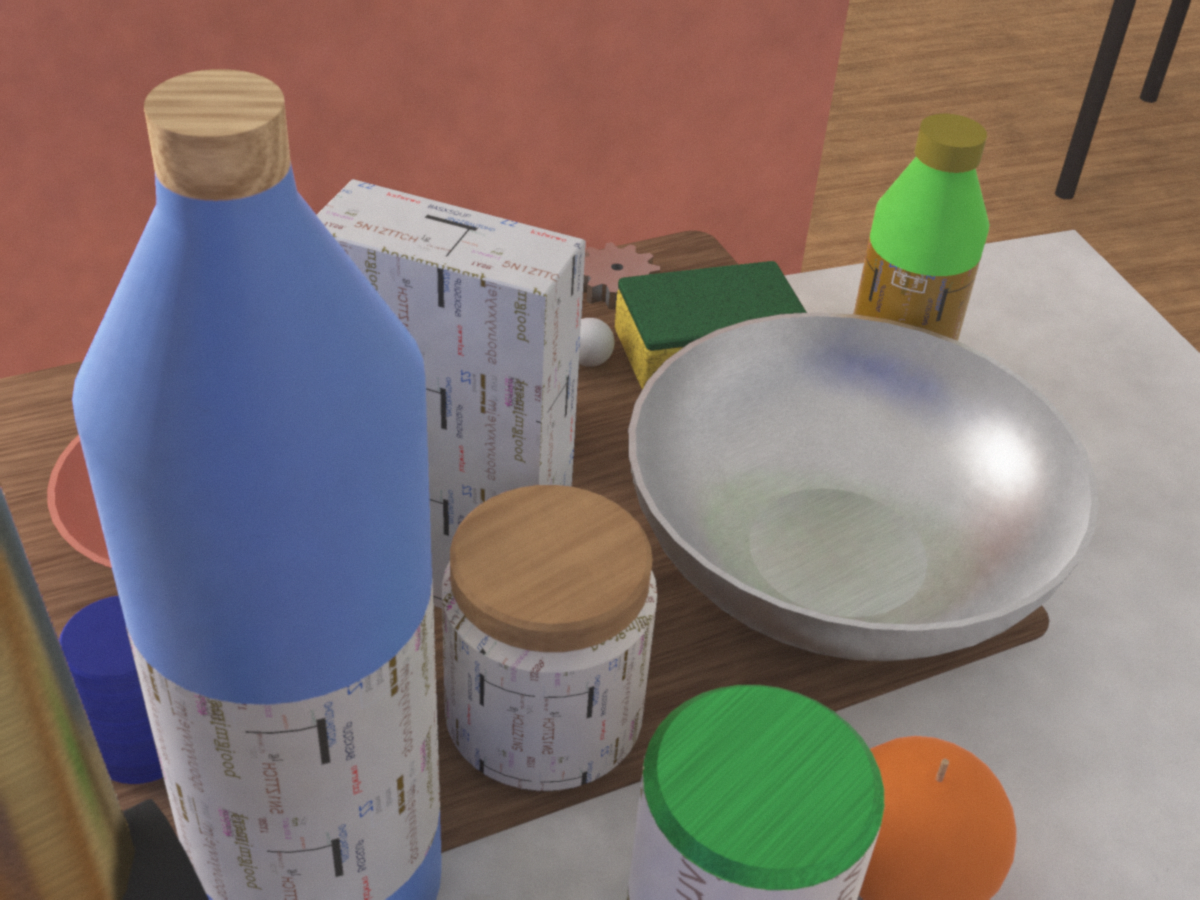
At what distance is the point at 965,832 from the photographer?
0.491m

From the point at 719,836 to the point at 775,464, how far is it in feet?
0.968

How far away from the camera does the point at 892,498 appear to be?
683 mm

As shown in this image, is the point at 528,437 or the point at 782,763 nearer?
the point at 782,763

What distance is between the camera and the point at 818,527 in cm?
66.8

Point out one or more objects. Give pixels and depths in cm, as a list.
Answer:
- bottle (929, 232): 66.1 cm
- jar (547, 636): 49.5 cm

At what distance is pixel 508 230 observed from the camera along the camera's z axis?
0.521m

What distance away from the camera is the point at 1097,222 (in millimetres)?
2091

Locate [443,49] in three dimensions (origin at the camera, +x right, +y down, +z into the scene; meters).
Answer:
(-0.112, -0.286, 1.034)

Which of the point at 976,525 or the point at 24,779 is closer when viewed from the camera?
the point at 24,779

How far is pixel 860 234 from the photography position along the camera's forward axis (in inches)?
80.05

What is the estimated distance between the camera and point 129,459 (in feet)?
1.117

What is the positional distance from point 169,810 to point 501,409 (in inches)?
7.69

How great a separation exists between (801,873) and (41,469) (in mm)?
425

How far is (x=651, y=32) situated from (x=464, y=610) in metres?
0.684

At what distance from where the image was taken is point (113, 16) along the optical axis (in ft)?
3.090

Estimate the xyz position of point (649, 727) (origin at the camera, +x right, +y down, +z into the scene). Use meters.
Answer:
(0.020, 0.112, 0.583)

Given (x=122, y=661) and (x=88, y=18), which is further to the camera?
(x=88, y=18)
